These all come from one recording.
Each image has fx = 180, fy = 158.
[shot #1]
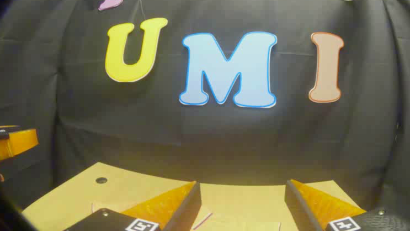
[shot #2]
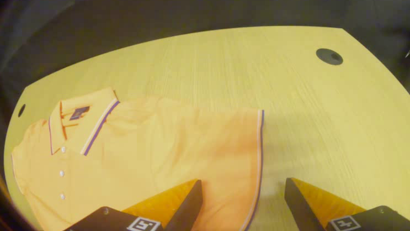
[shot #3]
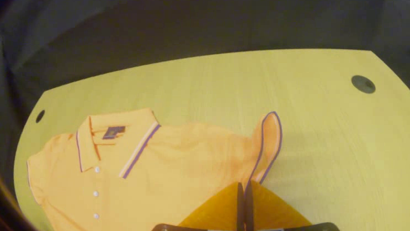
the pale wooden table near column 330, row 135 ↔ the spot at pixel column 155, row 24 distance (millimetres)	419
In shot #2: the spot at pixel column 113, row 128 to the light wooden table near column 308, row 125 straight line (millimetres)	258
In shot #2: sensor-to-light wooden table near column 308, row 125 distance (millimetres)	179
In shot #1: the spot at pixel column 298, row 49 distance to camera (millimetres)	590
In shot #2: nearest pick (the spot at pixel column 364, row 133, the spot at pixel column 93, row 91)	spot at pixel column 364, row 133
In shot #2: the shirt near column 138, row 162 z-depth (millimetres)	191
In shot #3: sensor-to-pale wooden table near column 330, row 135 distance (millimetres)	195
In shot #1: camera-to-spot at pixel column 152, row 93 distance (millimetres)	699
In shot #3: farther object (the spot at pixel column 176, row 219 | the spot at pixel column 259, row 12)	spot at pixel column 259, row 12
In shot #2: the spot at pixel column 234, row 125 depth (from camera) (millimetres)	201
